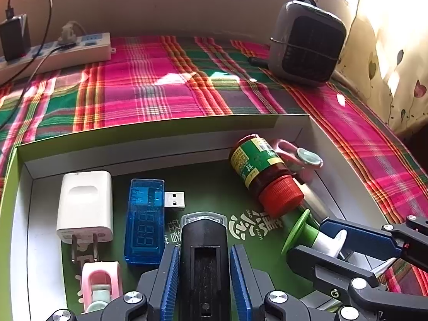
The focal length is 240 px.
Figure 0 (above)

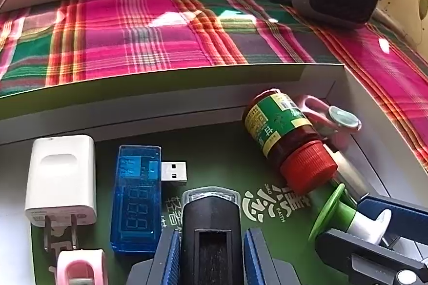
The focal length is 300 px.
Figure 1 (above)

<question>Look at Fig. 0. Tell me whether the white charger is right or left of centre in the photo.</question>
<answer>left</answer>
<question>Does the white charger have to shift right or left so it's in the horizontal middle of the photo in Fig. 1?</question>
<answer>right</answer>
